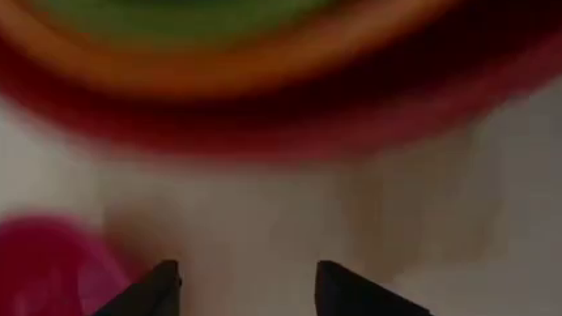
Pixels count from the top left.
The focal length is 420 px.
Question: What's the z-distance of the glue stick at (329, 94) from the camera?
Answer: The camera can't see the glue stick from here.

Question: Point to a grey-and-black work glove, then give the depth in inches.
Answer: No grey-and-black work glove in view, so I can't say.

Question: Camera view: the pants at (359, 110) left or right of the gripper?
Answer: No pants in view, so I can't say.

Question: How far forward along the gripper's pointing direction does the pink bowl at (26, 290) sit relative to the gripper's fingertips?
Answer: The gripper's remaining advance to be level with the pink bowl at (26, 290) is 4.0 inches.

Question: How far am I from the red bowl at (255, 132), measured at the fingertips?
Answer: The Euclidean distance from the gripper fingertips to the red bowl at (255, 132) is 1.5 inches.

